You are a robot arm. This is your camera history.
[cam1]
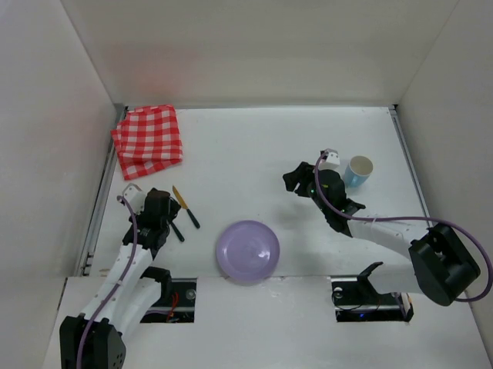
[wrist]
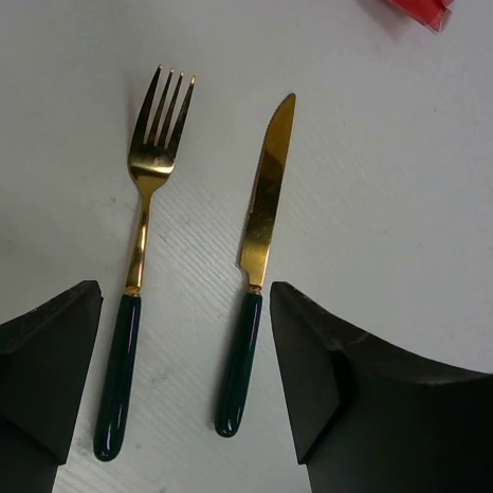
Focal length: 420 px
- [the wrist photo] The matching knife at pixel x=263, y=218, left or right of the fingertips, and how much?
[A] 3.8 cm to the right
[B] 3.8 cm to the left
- [A] 3.8 cm to the right
